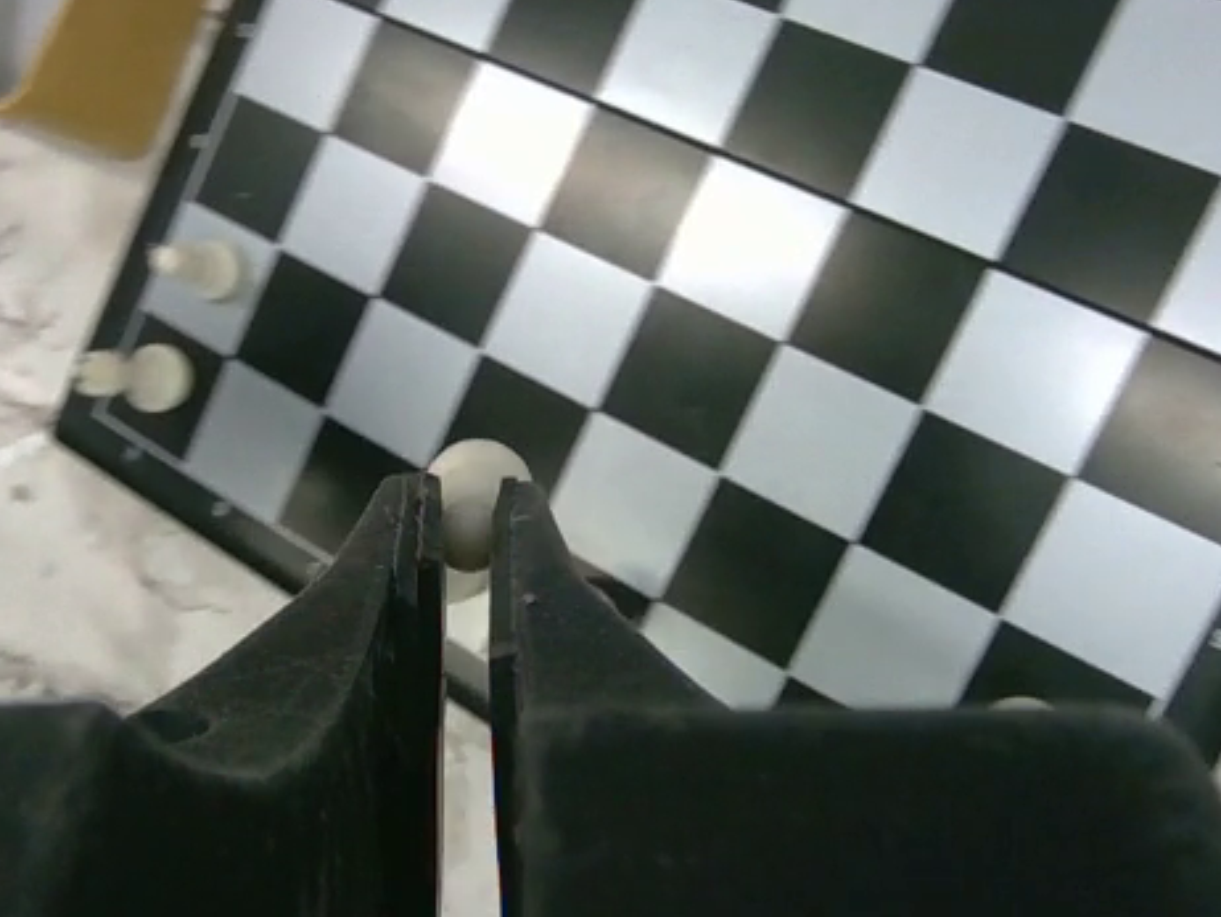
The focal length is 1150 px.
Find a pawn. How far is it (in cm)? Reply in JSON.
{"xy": [199, 265], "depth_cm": 29.2}
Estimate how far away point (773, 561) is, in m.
0.246
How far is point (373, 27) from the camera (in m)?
0.289
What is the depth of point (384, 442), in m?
0.281
